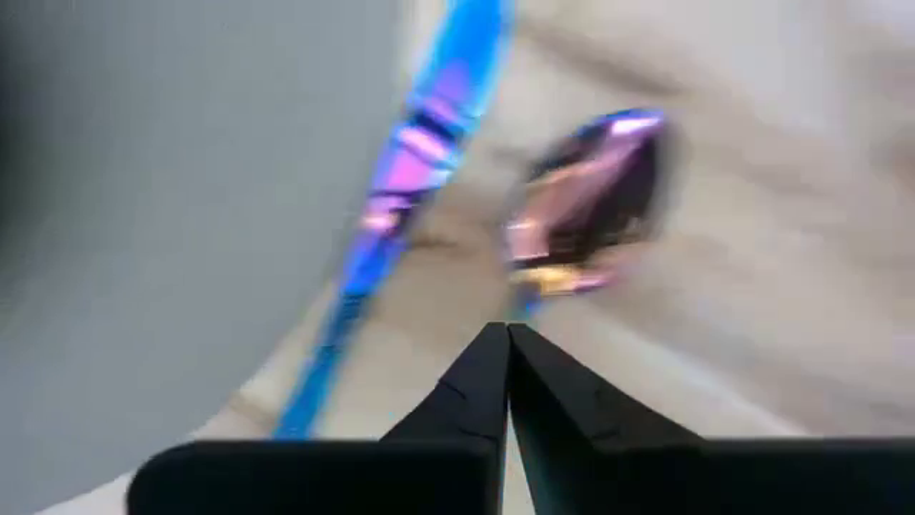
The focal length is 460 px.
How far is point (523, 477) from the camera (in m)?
0.167
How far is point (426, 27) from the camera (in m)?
0.152
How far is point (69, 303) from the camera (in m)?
0.155
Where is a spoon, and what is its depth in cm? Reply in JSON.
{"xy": [582, 221], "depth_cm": 15.9}
